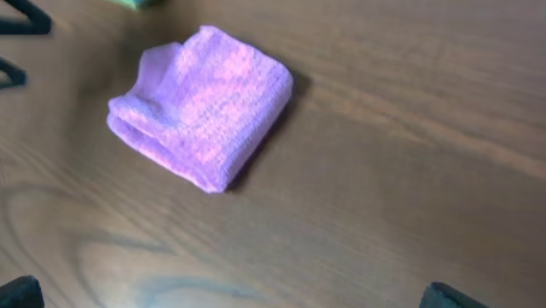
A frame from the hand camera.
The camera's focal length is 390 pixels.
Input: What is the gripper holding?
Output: The gripper is not holding anything.
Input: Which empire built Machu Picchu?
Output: The Inca Empire built Machu Picchu.
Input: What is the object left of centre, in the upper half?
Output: It is a purple cloth.
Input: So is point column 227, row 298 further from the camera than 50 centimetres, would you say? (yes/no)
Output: no
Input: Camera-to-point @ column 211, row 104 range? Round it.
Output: 36 centimetres
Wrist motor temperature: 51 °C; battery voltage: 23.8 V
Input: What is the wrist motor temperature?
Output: The wrist motor temperature is 51 °C.
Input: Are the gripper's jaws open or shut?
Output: The gripper's jaws are open.
